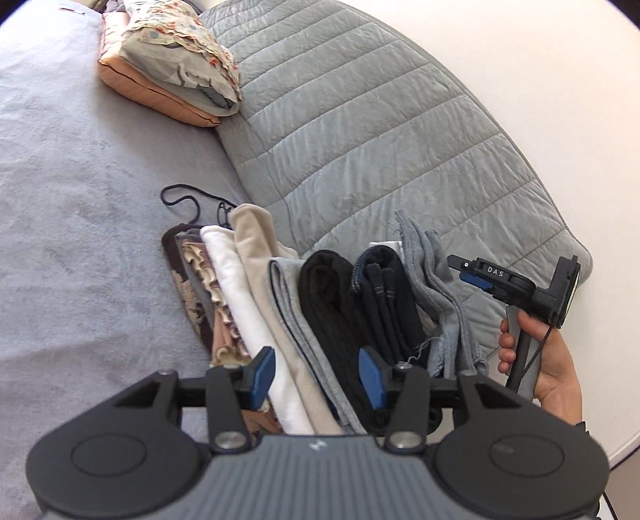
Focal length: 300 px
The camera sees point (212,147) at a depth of 73.3 centimeters.
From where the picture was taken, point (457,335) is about 33.9 centimeters away.
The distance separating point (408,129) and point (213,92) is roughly 50.2 centimeters.
